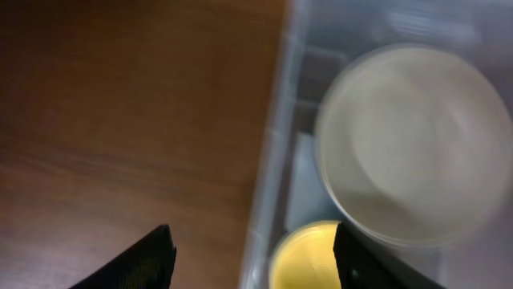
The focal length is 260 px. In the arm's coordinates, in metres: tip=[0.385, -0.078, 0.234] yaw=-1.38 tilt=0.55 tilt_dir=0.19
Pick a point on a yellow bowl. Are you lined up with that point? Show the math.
Yellow bowl: pixel (303, 264)
Spot straight below the gripper: (256, 189)
Gap right in the picture ~ 0.059 m
Gap up in the picture ~ -0.090 m
Picture right, in the arm's axes = (cos(yaw), sin(yaw)) = (cos(-1.38), sin(-1.38)) = (0.190, -0.982)
Picture up, in the arm's axes = (-sin(yaw), cos(yaw)) = (0.982, 0.190)
Move = gap right * picture right + gap up * picture up = 0.059 * (0.190, -0.982) + (-0.090) * (0.982, 0.190) = (-0.077, -0.075) m
New position = tip + move = (0.385, -0.078) + (-0.077, -0.075) = (0.308, -0.153) m
Distance to move = sqrt((-0.077)**2 + (-0.075)**2) = 0.107 m
Lined up (within 0.02 m)? 0.107 >= 0.02, so no
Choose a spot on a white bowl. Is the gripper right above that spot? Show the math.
White bowl: pixel (414, 128)
Spot straight below the gripper: (256, 189)
Gap right in the picture ~ 0.191 m
Gap up in the picture ~ 0.078 m
Picture right, in the arm's axes = (cos(yaw), sin(yaw)) = (cos(-1.38), sin(-1.38)) = (0.190, -0.982)
Picture up, in the arm's axes = (-sin(yaw), cos(yaw)) = (0.982, 0.190)
Move = gap right * picture right + gap up * picture up = 0.191 * (0.190, -0.982) + 0.078 * (0.982, 0.190) = (0.113, -0.173) m
New position = tip + move = (0.385, -0.078) + (0.113, -0.173) = (0.498, -0.251) m
Distance to move = sqrt(0.113**2 + (-0.173)**2) = 0.207 m
Lined up (within 0.02 m)? 0.207 >= 0.02, so no
